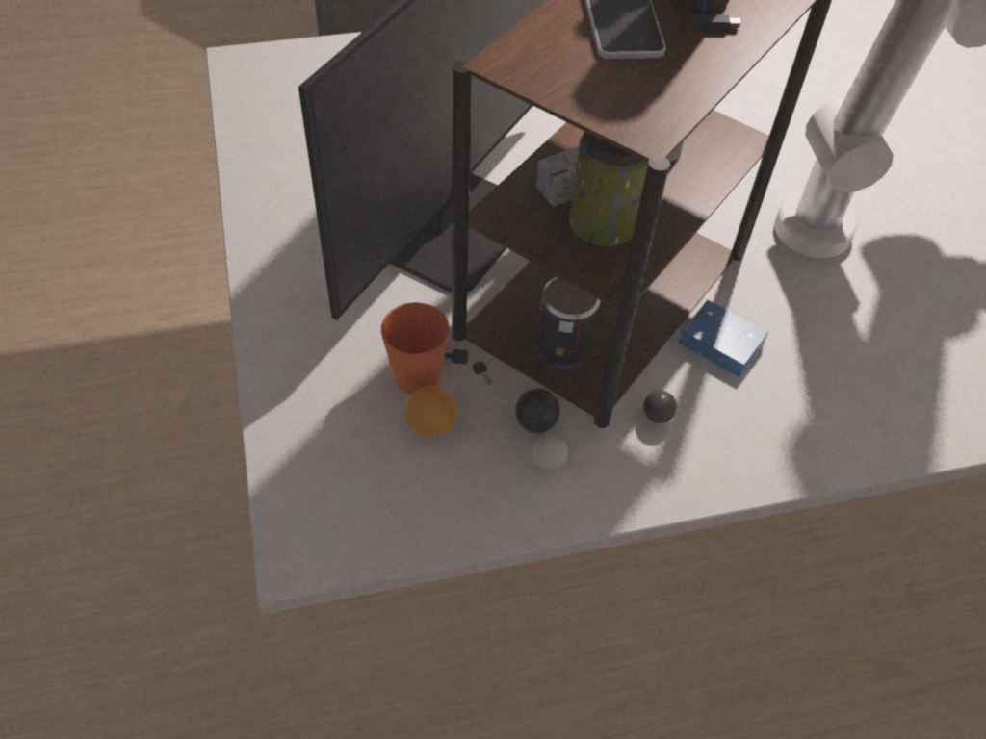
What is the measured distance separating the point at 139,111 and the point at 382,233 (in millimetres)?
1942

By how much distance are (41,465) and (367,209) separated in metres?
1.347

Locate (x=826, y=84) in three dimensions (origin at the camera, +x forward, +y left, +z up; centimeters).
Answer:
(171.7, -57.5, 49.2)

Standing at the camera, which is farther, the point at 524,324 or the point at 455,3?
the point at 524,324

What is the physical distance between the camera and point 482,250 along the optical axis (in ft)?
4.721

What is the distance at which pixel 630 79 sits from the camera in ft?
3.300

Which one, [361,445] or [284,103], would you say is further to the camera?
[284,103]

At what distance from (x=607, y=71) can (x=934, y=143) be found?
871 millimetres

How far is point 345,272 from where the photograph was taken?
121.8 centimetres

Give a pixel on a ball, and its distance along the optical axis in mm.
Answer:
[660, 406], 1250 mm

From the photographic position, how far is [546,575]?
206.1cm

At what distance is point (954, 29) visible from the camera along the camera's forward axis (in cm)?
126.5

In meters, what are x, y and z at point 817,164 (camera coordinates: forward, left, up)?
(1.387, -0.452, 0.286)

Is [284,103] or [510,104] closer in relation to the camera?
[510,104]

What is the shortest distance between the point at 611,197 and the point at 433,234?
0.422 m

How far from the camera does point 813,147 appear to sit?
54.36 inches

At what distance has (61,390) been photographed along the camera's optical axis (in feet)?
7.529

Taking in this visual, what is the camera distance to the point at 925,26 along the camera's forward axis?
1.184 m

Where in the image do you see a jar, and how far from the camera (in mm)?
(606, 192), 1089 mm
